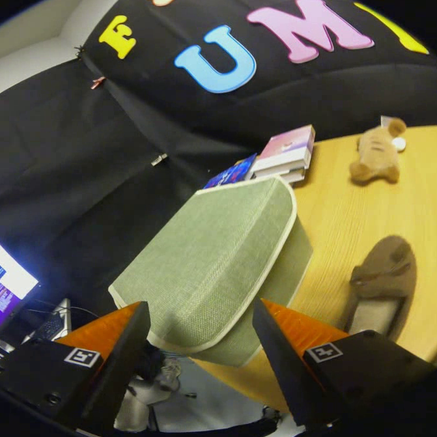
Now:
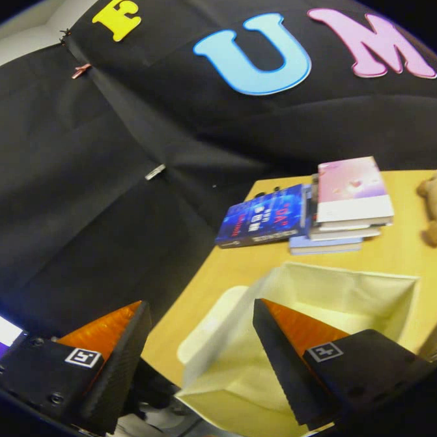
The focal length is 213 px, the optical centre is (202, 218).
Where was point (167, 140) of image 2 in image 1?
[167, 135]
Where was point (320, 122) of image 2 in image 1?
[274, 106]
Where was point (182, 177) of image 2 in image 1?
[181, 163]
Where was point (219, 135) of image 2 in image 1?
[204, 126]
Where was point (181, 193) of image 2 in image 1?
[179, 175]
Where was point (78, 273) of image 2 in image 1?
[93, 236]
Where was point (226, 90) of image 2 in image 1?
[201, 91]
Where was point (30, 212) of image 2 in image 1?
[59, 188]
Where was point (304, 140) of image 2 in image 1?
[266, 123]
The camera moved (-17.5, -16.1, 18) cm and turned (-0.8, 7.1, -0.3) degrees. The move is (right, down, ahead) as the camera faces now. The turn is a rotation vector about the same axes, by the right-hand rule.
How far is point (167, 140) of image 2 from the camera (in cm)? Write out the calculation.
Same point in image 1: (167, 135)
Lens distortion: too large to triangulate
Estimated depth ≈ 89.4 cm
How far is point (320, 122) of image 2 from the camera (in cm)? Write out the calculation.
Same point in image 1: (274, 106)
Lens distortion: too large to triangulate
Estimated depth ≈ 53.4 cm
